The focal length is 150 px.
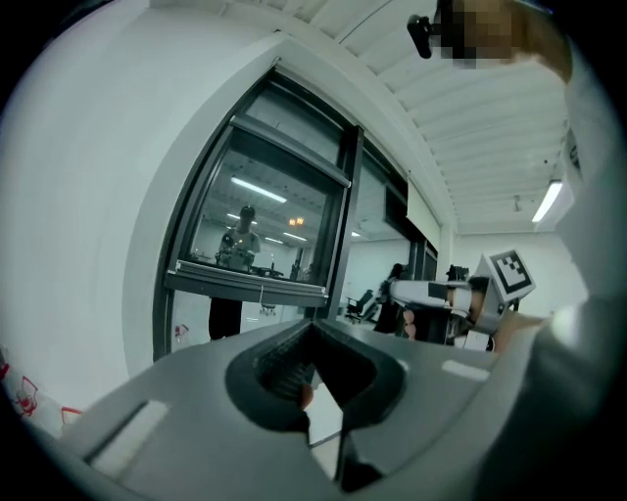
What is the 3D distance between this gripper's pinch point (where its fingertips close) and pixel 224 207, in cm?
63.9

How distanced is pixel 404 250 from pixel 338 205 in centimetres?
145.0

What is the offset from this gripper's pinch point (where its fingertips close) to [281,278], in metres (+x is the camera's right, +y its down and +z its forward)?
(-0.158, 0.093, 0.592)

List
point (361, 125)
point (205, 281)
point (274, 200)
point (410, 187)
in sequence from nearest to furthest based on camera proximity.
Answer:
point (205, 281) < point (274, 200) < point (361, 125) < point (410, 187)

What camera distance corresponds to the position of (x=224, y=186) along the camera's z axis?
1.865ft

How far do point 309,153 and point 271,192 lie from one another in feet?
0.997

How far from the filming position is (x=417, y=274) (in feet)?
5.470

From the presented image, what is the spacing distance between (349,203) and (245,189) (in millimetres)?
591

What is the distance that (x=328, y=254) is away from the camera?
0.821 meters

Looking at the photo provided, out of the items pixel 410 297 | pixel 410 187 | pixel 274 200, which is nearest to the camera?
pixel 410 297

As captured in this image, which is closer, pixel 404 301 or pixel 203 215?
pixel 404 301

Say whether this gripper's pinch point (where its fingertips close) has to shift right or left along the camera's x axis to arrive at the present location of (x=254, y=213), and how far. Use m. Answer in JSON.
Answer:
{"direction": "left", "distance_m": 0.276}

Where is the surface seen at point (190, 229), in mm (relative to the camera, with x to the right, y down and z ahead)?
(-471, -73, 475)

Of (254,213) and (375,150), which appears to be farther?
(375,150)

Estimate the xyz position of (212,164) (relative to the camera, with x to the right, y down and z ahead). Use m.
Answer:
(-0.411, -0.343, 0.490)

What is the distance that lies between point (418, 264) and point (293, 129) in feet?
6.680

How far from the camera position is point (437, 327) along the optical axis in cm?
14.6

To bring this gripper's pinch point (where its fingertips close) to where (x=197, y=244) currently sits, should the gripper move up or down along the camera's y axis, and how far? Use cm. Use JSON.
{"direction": "up", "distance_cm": 7.0}

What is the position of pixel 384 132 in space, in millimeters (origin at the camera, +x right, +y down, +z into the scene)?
(631, -1016, 1021)

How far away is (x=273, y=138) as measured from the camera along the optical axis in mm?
607

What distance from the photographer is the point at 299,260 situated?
0.759 meters

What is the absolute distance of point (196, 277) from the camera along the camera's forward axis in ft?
1.484

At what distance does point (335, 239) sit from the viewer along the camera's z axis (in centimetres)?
82.9

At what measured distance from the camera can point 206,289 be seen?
18.76 inches

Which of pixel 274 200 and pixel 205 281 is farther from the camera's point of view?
pixel 274 200

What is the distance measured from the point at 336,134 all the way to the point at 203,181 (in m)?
1.177

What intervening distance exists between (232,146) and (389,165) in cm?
142.1
